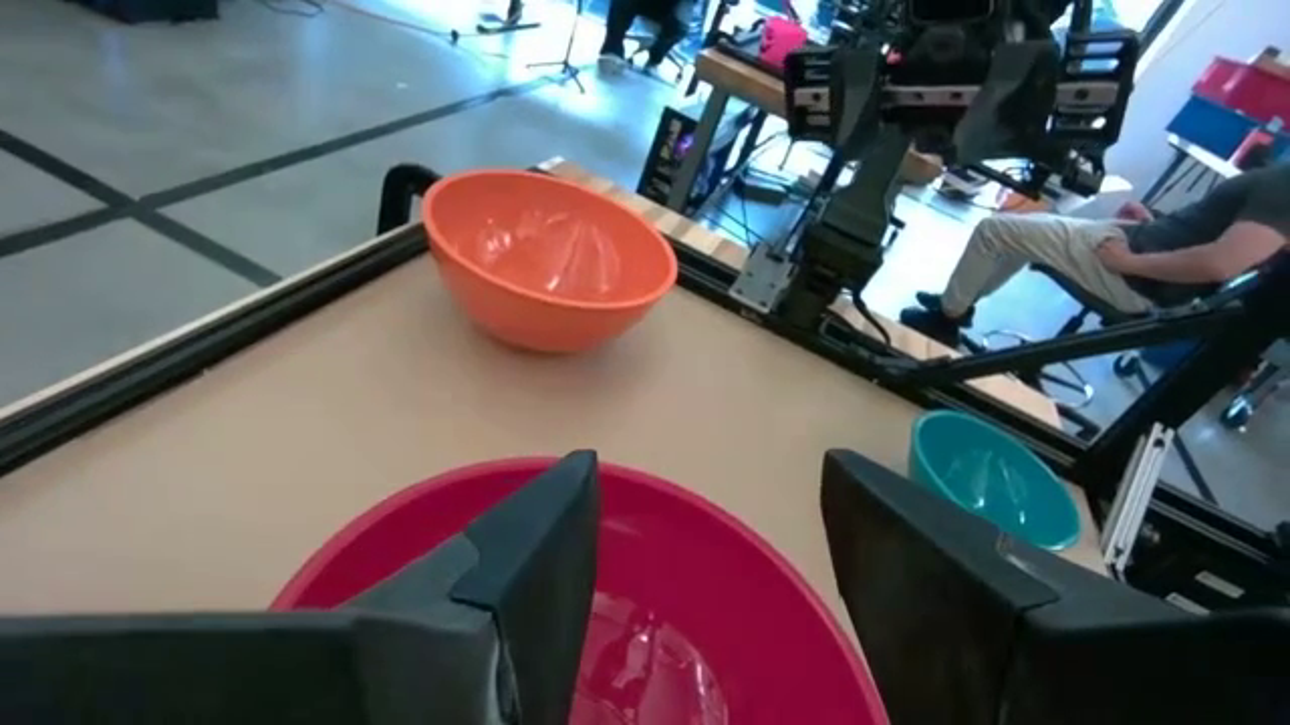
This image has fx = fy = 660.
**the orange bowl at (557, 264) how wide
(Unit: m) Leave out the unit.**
0.211

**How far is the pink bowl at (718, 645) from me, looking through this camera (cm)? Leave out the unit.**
35.7

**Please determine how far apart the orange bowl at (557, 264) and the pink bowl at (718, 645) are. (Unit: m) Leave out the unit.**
0.419

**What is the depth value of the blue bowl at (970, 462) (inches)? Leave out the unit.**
24.8

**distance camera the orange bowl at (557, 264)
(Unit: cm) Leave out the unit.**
66.1

